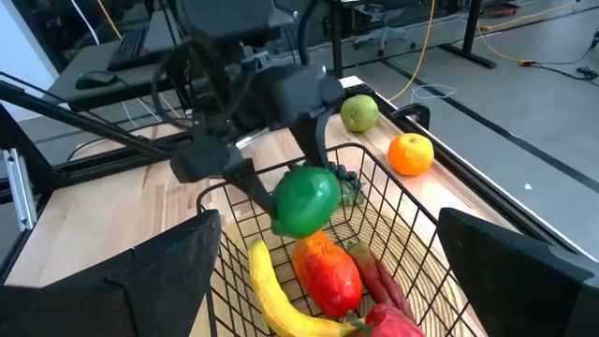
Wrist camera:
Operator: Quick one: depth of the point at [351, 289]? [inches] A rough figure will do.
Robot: 13 inches or so.
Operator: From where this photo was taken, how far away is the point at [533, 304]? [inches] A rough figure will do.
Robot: The camera is 3 inches from the point at [533, 304].
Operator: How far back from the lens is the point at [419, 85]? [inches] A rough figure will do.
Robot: I'd say 109 inches.
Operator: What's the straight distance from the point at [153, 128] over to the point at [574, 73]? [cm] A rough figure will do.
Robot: Around 334 centimeters, point to point.
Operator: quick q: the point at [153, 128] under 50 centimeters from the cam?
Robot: no
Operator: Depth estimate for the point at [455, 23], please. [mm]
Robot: Roughly 3996 millimeters.
